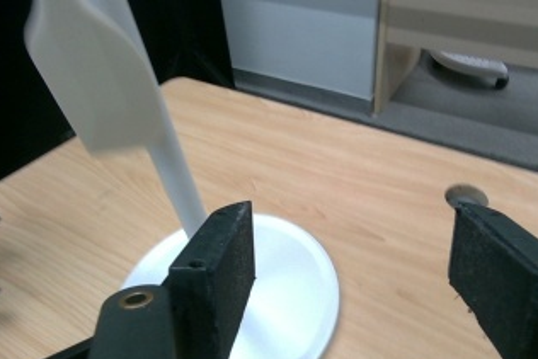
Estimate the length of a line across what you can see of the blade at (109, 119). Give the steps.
True size ≈ 4.4 cm
Edges: (76, 132), (162, 100)
Apparent size = √((162 − 76)² + (132 − 100)²) = 92 px
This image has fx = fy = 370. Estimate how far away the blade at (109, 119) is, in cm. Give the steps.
Depth = focal length × true size / apparent size = 370 × 4.4 / 92 = 17.7 cm
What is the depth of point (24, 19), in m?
1.210
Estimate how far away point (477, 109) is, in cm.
171.5
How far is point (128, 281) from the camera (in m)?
0.354
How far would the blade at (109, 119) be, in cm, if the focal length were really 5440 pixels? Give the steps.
Depth = focal length × true size / apparent size = 5440 × 4.4 / 92 = 260.2 cm
